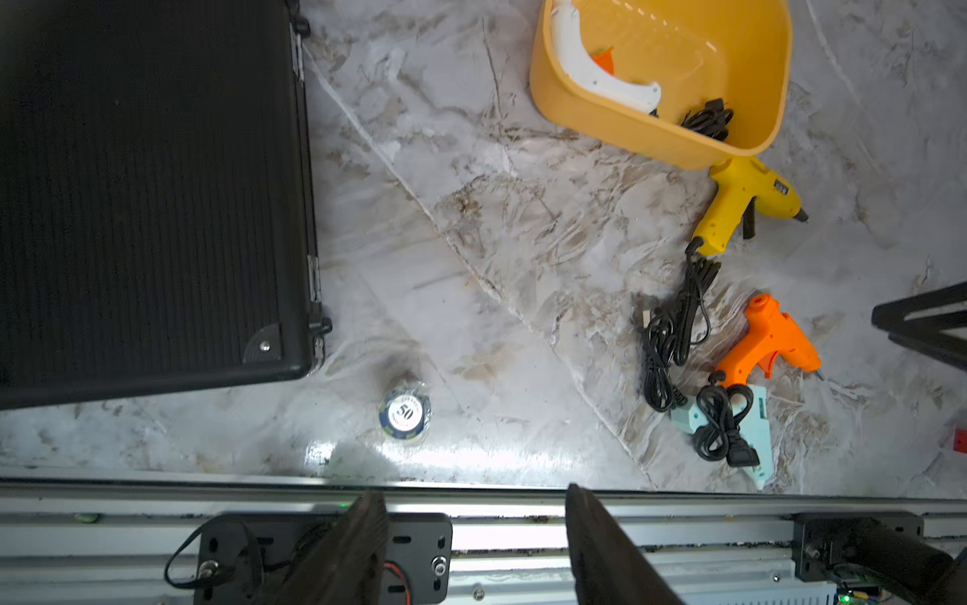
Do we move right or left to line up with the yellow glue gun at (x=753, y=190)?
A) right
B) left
A)
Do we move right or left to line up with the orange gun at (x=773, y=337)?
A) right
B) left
A)
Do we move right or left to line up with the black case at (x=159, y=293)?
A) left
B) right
A)
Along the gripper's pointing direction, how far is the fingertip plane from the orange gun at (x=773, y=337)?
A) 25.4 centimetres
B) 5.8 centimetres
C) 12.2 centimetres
A)
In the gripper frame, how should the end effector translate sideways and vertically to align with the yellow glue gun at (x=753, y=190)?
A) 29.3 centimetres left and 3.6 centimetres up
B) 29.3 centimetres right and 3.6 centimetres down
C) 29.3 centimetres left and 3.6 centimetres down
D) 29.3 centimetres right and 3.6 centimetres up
D)
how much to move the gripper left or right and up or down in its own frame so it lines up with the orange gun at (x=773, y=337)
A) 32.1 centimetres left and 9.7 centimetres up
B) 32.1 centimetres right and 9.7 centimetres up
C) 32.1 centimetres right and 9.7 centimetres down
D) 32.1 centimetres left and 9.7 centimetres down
C)
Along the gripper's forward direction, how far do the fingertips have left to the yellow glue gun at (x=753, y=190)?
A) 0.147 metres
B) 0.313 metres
B)
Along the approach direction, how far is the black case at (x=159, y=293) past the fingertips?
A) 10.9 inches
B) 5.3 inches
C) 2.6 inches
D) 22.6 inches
B)
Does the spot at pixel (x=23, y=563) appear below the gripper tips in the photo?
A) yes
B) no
A)
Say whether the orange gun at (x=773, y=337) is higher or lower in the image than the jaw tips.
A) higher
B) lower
A)
